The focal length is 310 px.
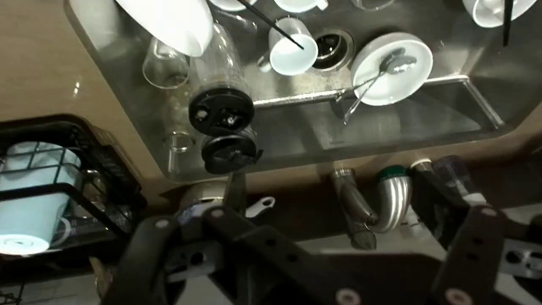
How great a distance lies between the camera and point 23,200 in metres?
0.483

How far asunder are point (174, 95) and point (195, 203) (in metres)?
0.205

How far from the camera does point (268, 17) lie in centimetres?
45.6

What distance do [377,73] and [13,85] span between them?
55.8cm

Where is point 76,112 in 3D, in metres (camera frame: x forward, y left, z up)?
(0.490, 0.311, 0.065)

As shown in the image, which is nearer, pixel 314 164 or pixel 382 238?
pixel 314 164

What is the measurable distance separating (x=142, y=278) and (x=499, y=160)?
85.7 cm

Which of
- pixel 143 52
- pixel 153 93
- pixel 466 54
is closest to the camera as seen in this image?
pixel 143 52

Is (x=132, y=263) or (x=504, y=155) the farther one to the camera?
(x=504, y=155)

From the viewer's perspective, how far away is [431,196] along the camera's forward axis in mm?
143

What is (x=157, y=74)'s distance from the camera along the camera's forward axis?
46.9cm

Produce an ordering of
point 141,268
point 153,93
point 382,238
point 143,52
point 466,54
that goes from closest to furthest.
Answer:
point 141,268, point 143,52, point 153,93, point 466,54, point 382,238

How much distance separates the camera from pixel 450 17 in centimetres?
49.4

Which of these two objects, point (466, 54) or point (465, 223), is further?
point (466, 54)

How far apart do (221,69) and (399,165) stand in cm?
44.9

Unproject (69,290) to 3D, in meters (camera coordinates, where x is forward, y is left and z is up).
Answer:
(0.721, 0.473, -0.317)

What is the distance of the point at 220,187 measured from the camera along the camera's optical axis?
2.002ft

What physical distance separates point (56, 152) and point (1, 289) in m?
0.461

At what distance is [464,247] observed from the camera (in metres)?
0.090

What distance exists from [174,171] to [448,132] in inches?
21.72

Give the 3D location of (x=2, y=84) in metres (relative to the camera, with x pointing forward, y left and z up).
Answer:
(0.434, 0.378, 0.096)

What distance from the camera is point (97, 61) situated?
414 millimetres

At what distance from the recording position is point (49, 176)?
1.624 ft
